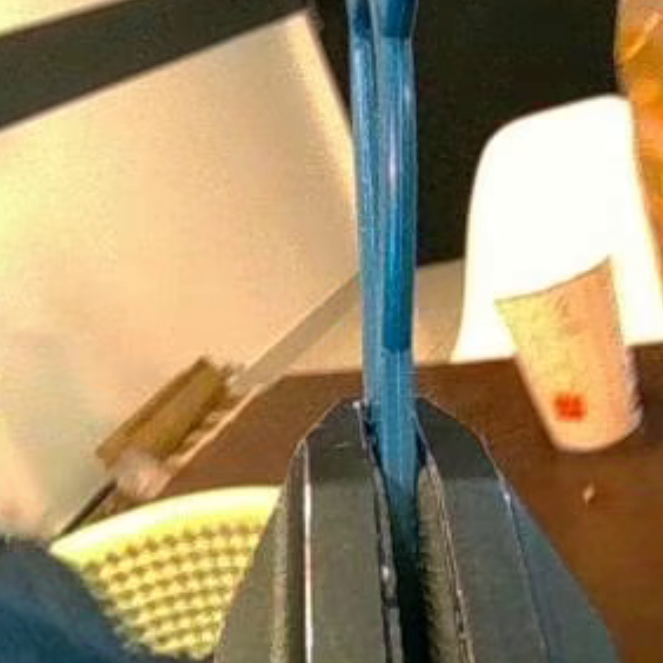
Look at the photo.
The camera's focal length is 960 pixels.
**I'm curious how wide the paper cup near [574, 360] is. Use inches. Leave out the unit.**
2.5

